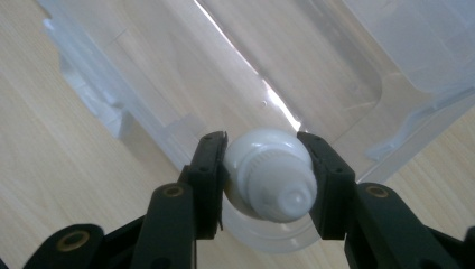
<question>Give the depth of the white bottle at (x=269, y=181) relative to the camera. Measure in centimetres. Leave out the unit.</question>
<answer>6.9</answer>
<question>The white bottle at (x=269, y=181) — how wide is it in reality in centimetres? Leave out the unit.</question>
<answer>2.8</answer>
